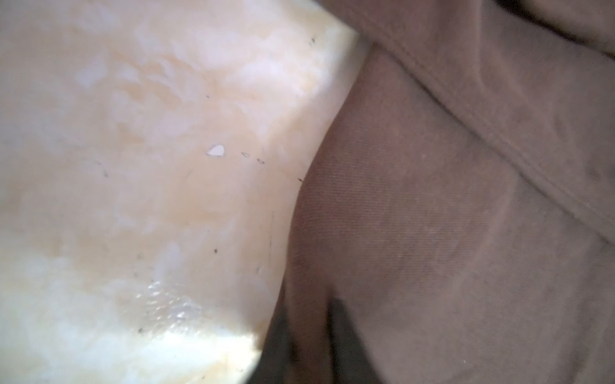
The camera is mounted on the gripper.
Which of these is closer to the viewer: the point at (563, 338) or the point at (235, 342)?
The point at (235, 342)

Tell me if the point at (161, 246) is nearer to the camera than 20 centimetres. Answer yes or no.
Yes

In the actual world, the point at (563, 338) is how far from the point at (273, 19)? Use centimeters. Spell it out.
Twenty-four centimetres

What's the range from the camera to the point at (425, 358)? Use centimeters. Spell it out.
Eleven centimetres

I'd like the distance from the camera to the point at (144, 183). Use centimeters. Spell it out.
Ten centimetres

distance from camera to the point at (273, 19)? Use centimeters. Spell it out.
Eleven centimetres

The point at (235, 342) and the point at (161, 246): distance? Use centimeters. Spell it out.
Six centimetres

